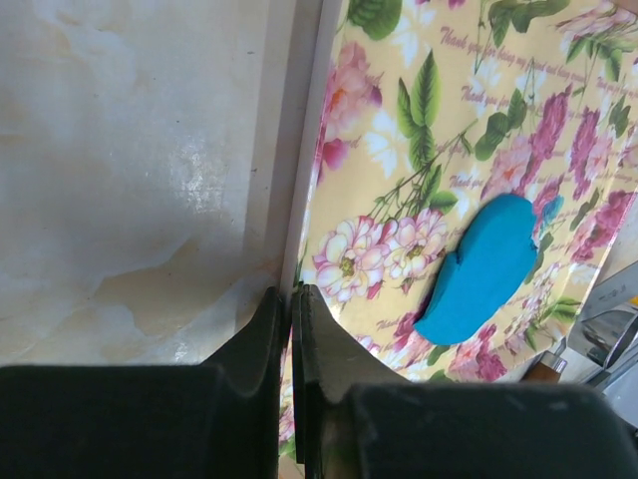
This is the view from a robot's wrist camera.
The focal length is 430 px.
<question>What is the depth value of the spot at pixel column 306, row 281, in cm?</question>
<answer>15.2</answer>
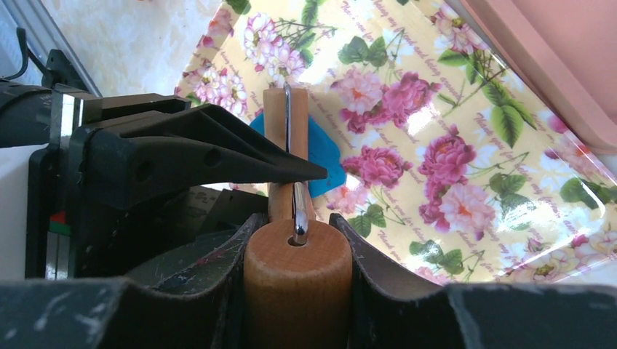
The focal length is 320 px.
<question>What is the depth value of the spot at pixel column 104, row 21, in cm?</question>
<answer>35.7</answer>
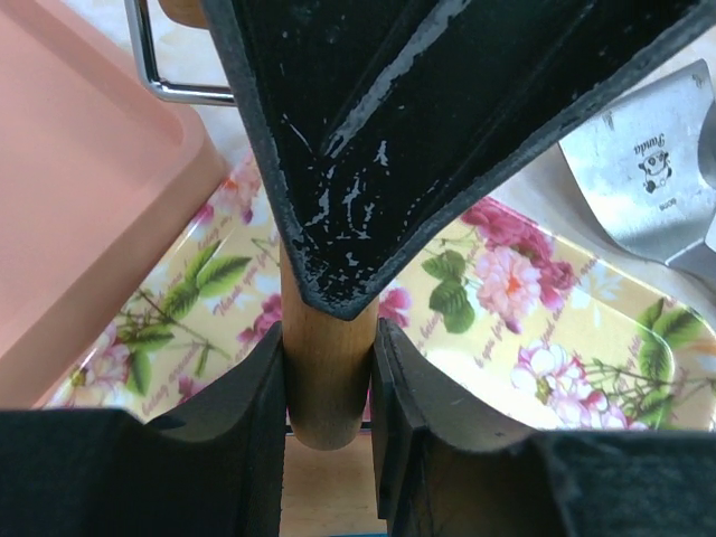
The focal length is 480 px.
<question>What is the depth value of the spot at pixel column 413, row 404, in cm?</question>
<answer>8.3</answer>
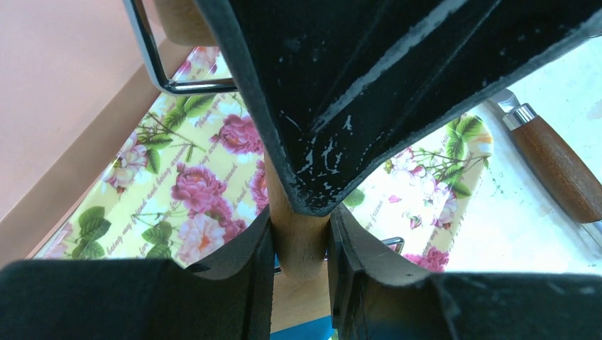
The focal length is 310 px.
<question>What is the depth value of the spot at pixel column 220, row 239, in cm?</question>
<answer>19.7</answer>
